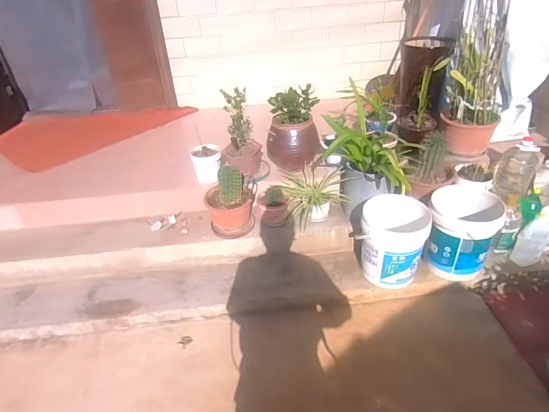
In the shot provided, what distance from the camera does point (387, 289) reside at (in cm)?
172.7

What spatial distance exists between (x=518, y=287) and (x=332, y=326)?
0.934 meters

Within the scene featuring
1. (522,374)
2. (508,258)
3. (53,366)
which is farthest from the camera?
(508,258)

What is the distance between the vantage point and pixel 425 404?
4.694ft

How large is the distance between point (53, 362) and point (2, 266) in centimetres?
57.0

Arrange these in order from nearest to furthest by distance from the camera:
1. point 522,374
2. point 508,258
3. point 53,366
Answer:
1. point 522,374
2. point 53,366
3. point 508,258

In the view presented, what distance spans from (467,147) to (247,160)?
117.7 cm

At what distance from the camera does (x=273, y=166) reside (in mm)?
2079

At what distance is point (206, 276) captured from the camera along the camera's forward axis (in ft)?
6.065

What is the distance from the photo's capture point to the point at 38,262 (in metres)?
1.837

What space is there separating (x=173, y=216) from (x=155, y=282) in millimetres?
355

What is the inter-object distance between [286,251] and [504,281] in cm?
107.3

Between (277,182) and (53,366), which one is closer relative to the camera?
(53,366)

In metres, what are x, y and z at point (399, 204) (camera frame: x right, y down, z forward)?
(0.564, -0.006, 1.685)

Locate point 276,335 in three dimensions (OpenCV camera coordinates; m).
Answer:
(0.008, 0.580, 1.671)

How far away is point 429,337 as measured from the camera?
1.638m

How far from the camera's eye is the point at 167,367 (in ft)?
5.241

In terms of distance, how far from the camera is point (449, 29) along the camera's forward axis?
225.5 centimetres

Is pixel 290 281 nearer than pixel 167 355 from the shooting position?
No

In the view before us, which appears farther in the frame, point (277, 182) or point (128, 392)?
point (277, 182)

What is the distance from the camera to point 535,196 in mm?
1831

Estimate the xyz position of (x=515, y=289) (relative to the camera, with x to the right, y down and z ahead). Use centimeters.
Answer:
(116.1, 40.3, 179.4)

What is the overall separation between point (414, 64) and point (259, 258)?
143.4 cm
